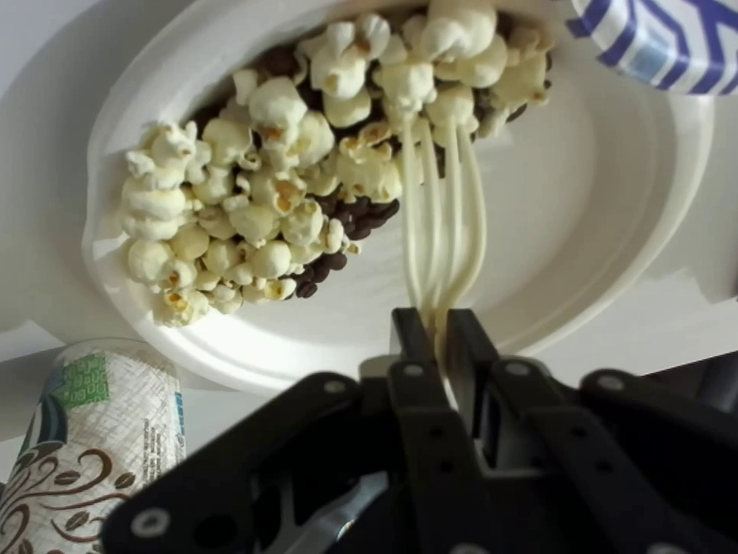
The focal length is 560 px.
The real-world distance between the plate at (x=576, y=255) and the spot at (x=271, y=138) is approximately 15 cm.
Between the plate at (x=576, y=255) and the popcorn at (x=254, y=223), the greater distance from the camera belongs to the plate.
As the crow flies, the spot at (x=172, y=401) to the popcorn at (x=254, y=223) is 12 cm.
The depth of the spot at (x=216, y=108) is 16 cm.
